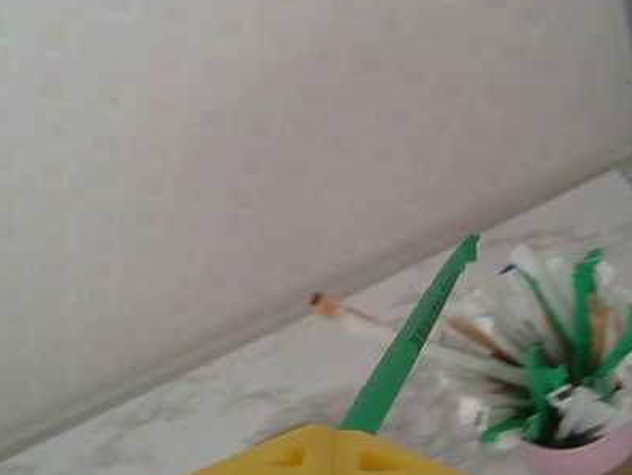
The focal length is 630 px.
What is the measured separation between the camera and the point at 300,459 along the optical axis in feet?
0.267

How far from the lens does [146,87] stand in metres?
0.572

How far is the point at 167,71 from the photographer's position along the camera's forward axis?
565 millimetres

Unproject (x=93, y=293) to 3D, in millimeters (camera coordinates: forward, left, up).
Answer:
(749, 262, -66)

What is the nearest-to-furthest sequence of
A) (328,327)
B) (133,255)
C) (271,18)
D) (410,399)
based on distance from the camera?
(271,18) → (410,399) → (133,255) → (328,327)

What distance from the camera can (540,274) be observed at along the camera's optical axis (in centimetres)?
43.2

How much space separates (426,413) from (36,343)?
489 mm

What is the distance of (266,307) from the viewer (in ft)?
2.689

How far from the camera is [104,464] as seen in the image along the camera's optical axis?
81.1cm

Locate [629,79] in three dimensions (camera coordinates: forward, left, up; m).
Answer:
(0.658, -0.335, 0.169)

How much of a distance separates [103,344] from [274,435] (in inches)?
10.35

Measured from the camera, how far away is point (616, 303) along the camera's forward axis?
391 millimetres

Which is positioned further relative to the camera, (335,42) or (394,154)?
(394,154)

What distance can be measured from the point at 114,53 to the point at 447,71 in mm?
313

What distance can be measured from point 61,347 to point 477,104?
58.7 cm

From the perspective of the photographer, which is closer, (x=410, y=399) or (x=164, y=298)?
(x=410, y=399)

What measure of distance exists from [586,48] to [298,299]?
0.444 m

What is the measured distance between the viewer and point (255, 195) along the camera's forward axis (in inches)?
26.98

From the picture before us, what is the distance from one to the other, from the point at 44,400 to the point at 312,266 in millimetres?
431

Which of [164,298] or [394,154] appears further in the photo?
[164,298]

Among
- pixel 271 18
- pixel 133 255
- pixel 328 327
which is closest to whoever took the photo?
pixel 271 18

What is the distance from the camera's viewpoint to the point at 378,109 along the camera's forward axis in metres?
0.633

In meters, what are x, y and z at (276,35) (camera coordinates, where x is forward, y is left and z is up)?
(0.559, 0.036, 0.181)
